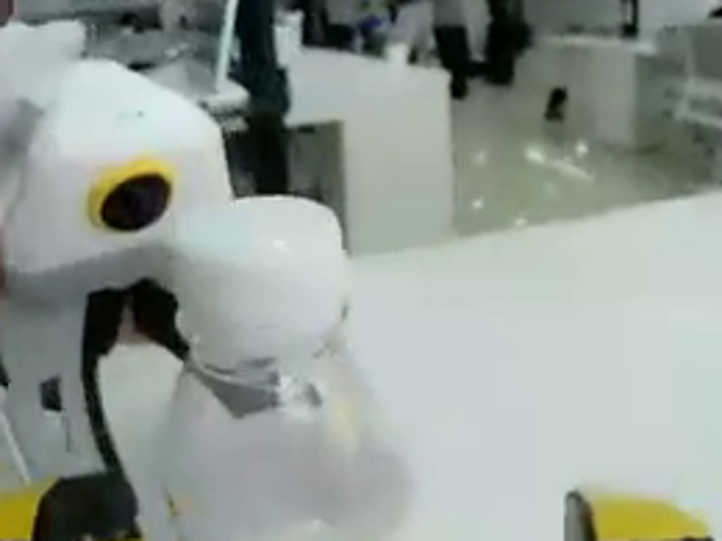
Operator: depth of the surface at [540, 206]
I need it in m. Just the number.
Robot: 2.95
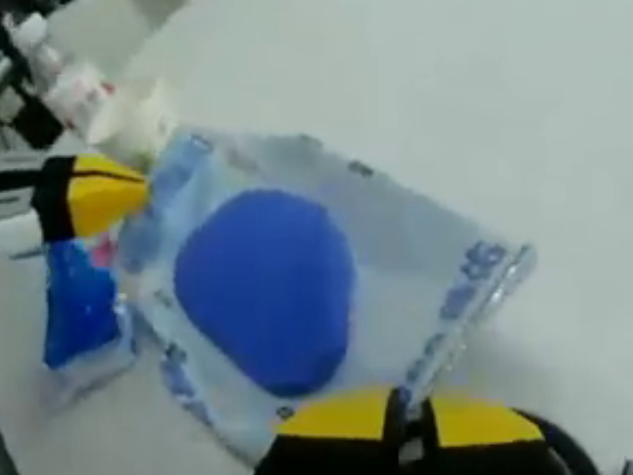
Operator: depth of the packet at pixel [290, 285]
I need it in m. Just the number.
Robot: 0.18
